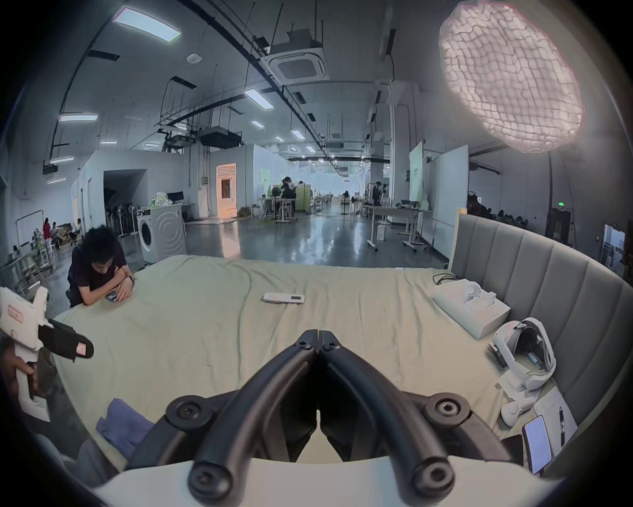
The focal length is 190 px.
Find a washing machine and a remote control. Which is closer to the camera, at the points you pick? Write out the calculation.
Washing machine: pixel (161, 227), depth ≈ 205.0 cm
Remote control: pixel (271, 296), depth ≈ 70.7 cm
Compare the depths: 70.7 < 205.0
Closer: remote control
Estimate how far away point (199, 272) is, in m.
0.910
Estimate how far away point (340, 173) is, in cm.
653.2
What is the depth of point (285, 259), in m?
2.722
